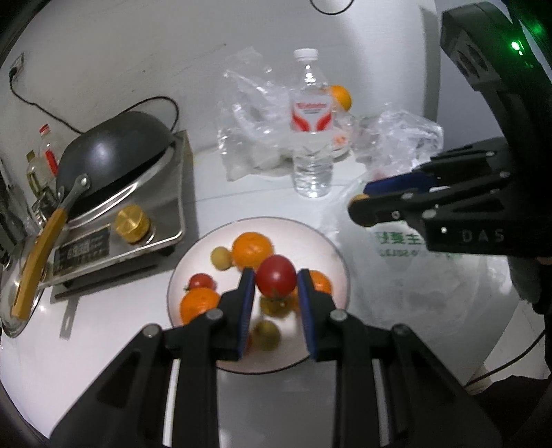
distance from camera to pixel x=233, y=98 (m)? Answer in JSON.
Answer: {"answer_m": 0.321}
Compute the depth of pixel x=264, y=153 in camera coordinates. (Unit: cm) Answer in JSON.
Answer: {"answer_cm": 37.3}
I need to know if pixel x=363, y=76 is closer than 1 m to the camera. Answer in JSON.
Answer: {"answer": true}
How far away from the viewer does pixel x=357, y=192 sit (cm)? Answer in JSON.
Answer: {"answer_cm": 27.7}
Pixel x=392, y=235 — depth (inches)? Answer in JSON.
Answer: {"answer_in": 9.9}
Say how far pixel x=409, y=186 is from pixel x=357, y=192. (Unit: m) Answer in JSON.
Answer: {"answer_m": 0.150}
